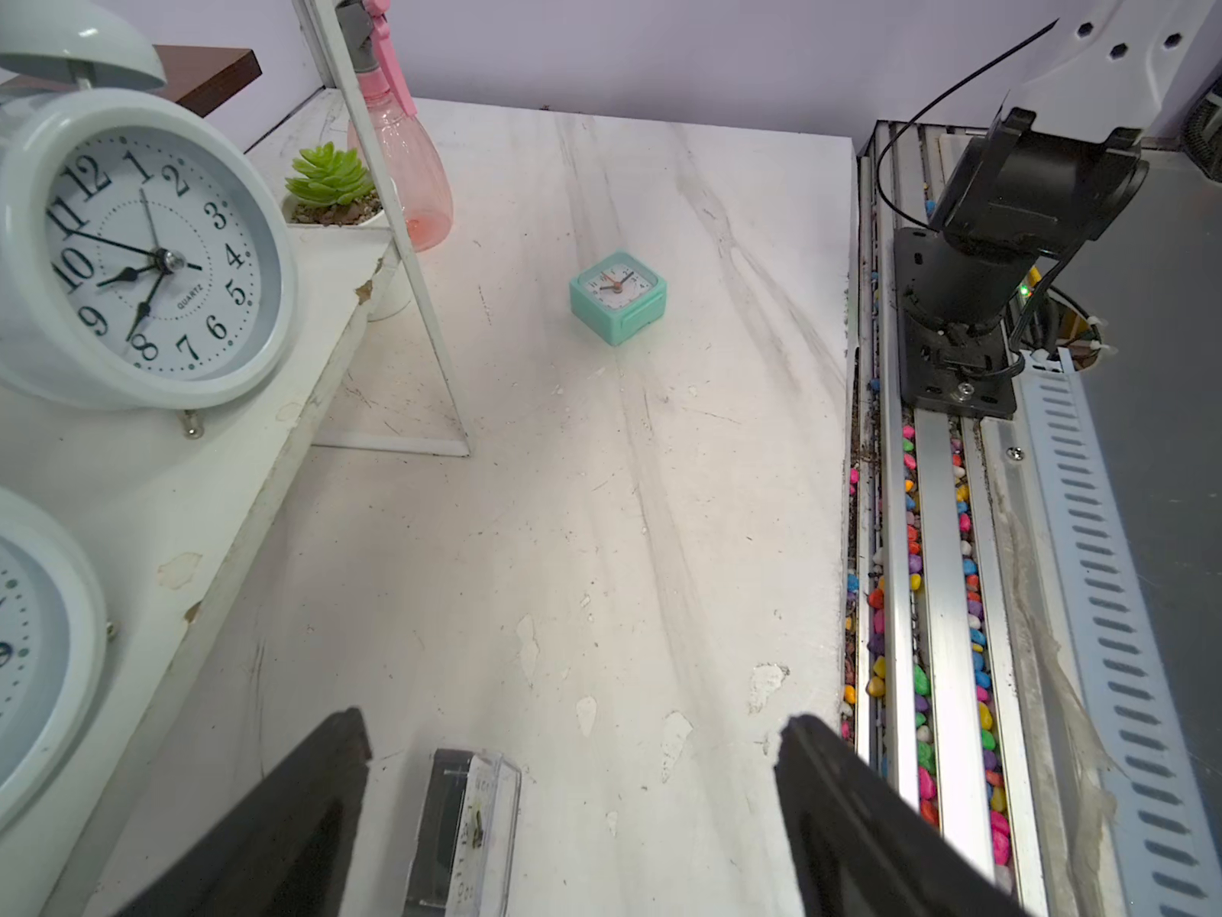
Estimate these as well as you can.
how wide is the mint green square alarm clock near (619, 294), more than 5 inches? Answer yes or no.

No

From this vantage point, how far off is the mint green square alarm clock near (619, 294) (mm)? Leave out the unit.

421

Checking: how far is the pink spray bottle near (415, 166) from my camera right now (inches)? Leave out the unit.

18.4

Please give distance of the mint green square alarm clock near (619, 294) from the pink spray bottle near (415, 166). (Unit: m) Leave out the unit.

0.223

